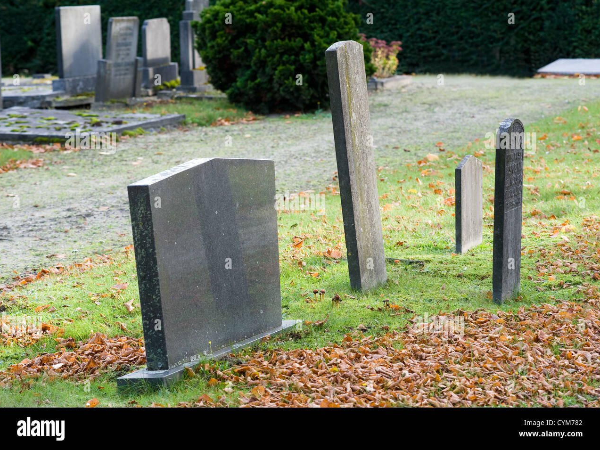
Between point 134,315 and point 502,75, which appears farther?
point 502,75

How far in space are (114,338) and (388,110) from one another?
10.9 meters

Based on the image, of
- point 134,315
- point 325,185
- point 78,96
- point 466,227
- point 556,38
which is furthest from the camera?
point 556,38

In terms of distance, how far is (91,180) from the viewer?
9.68 metres

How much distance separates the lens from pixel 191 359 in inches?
156

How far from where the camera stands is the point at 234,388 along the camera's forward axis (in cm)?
375

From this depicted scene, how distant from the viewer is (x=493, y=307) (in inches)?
191

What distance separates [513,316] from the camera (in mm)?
4598

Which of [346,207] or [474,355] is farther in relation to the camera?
[346,207]

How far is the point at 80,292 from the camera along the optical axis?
5656 mm

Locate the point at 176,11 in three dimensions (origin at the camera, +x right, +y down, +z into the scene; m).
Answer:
(-4.25, -7.40, 23.06)

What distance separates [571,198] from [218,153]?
556 centimetres

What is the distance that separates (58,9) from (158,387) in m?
13.9

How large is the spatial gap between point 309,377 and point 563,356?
1507 millimetres

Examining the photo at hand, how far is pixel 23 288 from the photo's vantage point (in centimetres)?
587

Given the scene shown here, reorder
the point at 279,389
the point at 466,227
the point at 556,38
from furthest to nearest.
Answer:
the point at 556,38, the point at 466,227, the point at 279,389

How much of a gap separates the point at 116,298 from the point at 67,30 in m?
12.3

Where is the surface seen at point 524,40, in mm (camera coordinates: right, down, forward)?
(6647, -5460, 19768)

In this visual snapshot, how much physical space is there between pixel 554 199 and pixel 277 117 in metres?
7.87

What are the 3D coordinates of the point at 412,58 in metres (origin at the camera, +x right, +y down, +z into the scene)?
(3.69, -5.47, 21.92)

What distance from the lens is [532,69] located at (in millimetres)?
20065

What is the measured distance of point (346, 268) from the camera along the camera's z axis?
593 cm

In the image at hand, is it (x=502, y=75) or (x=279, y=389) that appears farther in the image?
(x=502, y=75)
